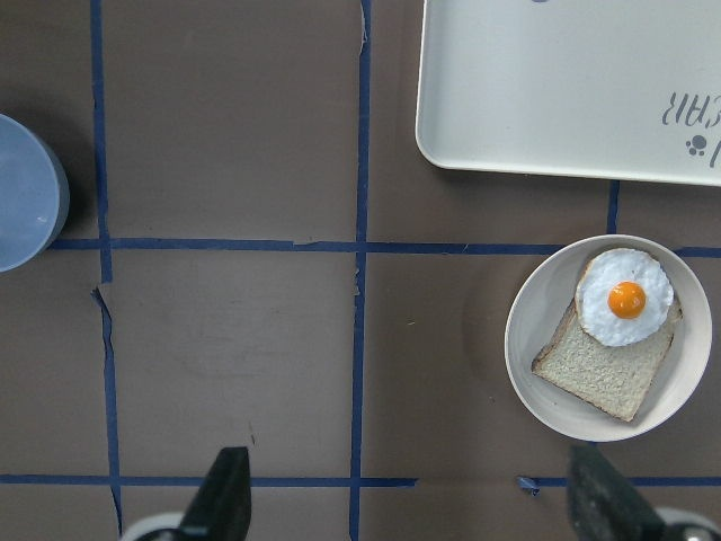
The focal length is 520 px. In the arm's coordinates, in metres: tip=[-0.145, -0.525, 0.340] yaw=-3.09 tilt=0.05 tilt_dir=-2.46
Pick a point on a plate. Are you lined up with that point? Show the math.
Plate: pixel (542, 301)
Going straight down, the gripper lands at: (366, 301)
Error right in the picture ≈ 0.169 m
Error up in the picture ≈ -0.004 m
Picture right, in the arm's axes = (cos(yaw), sin(yaw)) = (cos(-3.09), sin(-3.09)) = (-0.999, -0.052)
Picture up, in the arm's axes = (-sin(yaw), cos(yaw)) = (0.052, -0.999)
Move = error right * picture right + error up * picture up = 0.169 * (-0.999, -0.052) + (-0.004) * (0.052, -0.999) = (-0.169, -0.005) m
New position = tip + move = (-0.145, -0.525) + (-0.169, -0.005) = (-0.314, -0.530) m
Distance to move = sqrt((-0.169)^2 + (-0.005)^2) = 0.169 m
Lined up (within 0.02 m)? 0.169 >= 0.02, so no
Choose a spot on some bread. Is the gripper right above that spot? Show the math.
Bread: pixel (612, 378)
Going straight down, the gripper lands at: (366, 301)
Error right in the picture ≈ 0.233 m
Error up in the picture ≈ -0.078 m
Picture right, in the arm's axes = (cos(yaw), sin(yaw)) = (cos(-3.09), sin(-3.09)) = (-0.999, -0.052)
Picture up, in the arm's axes = (-sin(yaw), cos(yaw)) = (0.052, -0.999)
Move = error right * picture right + error up * picture up = 0.233 * (-0.999, -0.052) + (-0.078) * (0.052, -0.999) = (-0.237, 0.066) m
New position = tip + move = (-0.145, -0.525) + (-0.237, 0.066) = (-0.382, -0.459) m
Distance to move = sqrt((-0.237)^2 + 0.066^2) = 0.246 m
Lined up (within 0.02 m)? 0.246 >= 0.02, so no
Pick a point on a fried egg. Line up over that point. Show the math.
Fried egg: pixel (624, 292)
Going straight down, the gripper lands at: (366, 301)
Error right in the picture ≈ 0.235 m
Error up in the picture ≈ 0.006 m
Picture right, in the arm's axes = (cos(yaw), sin(yaw)) = (cos(-3.09), sin(-3.09)) = (-0.999, -0.052)
Picture up, in the arm's axes = (-sin(yaw), cos(yaw)) = (0.052, -0.999)
Move = error right * picture right + error up * picture up = 0.235 * (-0.999, -0.052) + 0.006 * (0.052, -0.999) = (-0.234, -0.018) m
New position = tip + move = (-0.145, -0.525) + (-0.234, -0.018) = (-0.379, -0.543) m
Distance to move = sqrt((-0.234)^2 + (-0.018)^2) = 0.235 m
Lined up to begin with (within 0.02 m)? 0.235 >= 0.02, so no
